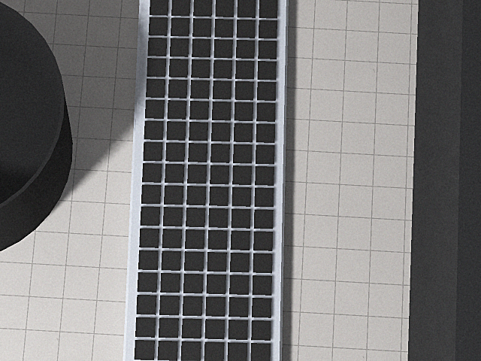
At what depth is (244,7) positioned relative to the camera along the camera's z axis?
5.012 ft

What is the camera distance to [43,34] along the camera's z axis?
1.537 meters

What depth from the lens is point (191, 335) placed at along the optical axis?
144.1 cm

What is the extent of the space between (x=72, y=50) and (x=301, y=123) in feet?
0.689

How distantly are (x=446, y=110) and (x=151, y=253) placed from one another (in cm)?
31.7

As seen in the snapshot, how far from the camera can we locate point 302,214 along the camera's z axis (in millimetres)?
1490

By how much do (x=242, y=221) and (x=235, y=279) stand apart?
50 millimetres

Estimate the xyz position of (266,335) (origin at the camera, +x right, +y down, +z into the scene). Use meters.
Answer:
(0.021, 0.127, 1.441)

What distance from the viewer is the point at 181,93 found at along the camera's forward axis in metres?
1.503

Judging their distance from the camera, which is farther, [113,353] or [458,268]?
[113,353]

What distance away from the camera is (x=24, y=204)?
140.3cm

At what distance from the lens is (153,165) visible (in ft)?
4.869

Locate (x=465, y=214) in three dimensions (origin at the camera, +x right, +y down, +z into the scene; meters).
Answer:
(0.147, 0.022, 1.149)

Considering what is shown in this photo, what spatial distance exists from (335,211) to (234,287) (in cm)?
11.2

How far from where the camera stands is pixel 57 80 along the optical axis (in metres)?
1.422

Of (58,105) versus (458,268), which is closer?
(458,268)
